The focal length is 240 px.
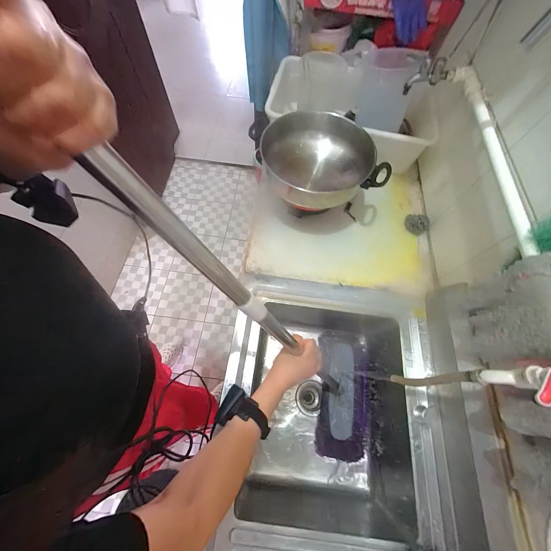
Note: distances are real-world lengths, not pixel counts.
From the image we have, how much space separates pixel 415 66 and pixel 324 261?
0.640 metres

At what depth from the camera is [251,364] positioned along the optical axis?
66.9 cm

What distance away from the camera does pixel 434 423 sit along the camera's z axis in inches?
23.56

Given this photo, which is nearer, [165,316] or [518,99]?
[518,99]

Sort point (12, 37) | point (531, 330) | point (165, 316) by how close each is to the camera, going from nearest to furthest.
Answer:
point (12, 37)
point (531, 330)
point (165, 316)

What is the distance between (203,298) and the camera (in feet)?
4.914

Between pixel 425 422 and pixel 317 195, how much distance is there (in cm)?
66.1

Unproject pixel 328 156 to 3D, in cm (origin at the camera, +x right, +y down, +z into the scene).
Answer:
(18.2, -40.6, 82.1)

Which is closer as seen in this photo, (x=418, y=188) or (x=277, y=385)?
(x=277, y=385)

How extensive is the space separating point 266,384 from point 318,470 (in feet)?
1.613

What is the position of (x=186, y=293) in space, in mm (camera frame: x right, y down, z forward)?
(-557, 112, 1509)

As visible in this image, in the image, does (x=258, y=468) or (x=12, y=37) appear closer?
(x=12, y=37)

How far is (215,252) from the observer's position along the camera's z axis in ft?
5.541

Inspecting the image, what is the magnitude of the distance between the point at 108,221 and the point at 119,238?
0.125 m

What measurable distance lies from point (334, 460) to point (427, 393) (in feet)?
1.211

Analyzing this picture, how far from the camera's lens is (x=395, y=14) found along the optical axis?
853mm

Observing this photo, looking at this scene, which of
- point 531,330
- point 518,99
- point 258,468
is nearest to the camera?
point 531,330

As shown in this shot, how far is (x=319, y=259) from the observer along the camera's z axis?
0.773 m

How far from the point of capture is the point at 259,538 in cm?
50.1

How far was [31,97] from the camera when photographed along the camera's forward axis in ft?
0.415

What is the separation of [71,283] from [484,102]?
1.008m

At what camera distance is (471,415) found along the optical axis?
0.523 metres

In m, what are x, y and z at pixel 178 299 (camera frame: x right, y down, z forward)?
(-0.601, 0.149, 1.488)
